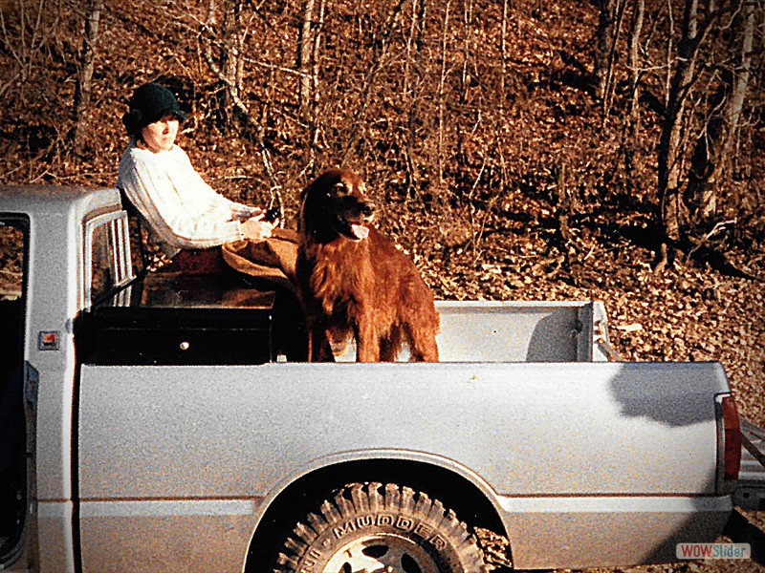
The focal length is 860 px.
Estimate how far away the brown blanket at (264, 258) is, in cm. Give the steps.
Endpoints: (221, 254), (296, 254)
True span ~ 36.6 cm
Apparent span = 296 - 221 = 75 px
Depth = focal length * true span / apparent span = 860 * 36.6 / 75 = 419.7 cm
